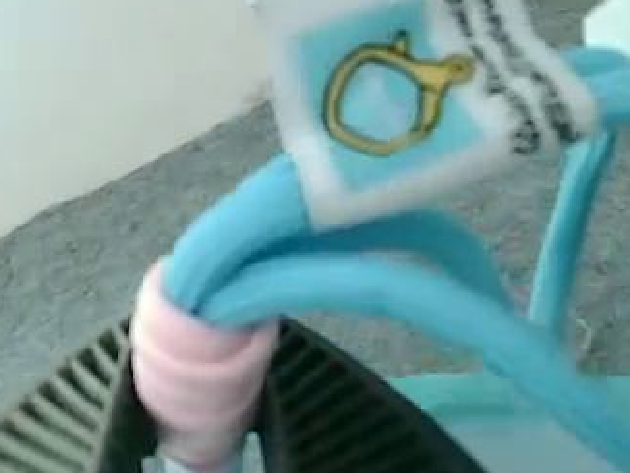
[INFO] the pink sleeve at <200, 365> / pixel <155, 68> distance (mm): 375
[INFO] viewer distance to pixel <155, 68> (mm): 456
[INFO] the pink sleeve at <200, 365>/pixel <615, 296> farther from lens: pixel <615, 296>
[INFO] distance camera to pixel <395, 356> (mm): 299
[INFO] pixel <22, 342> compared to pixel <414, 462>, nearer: pixel <414, 462>
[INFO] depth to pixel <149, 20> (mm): 440
